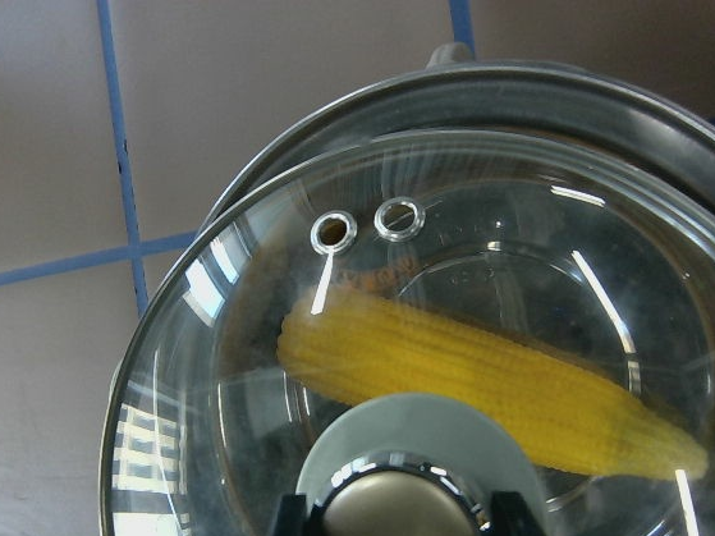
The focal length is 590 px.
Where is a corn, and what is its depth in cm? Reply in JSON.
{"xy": [480, 366], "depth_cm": 23.5}
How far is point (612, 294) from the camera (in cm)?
21.9
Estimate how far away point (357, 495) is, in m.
0.135
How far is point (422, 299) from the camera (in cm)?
24.2
